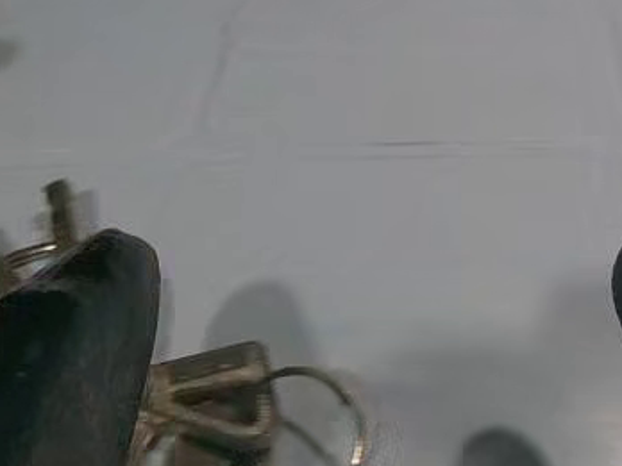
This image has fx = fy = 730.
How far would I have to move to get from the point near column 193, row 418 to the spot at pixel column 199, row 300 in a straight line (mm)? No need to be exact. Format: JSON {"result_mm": 25}
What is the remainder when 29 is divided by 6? Five
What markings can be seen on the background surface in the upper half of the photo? Faint, thin lines run along the surface.
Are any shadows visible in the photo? Yes, shadows are visible in the photo.
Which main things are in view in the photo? Dark rounded shapes, brassy metal pieces, thin curved metal, a pale surface
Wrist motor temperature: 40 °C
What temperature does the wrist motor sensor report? 40 °C
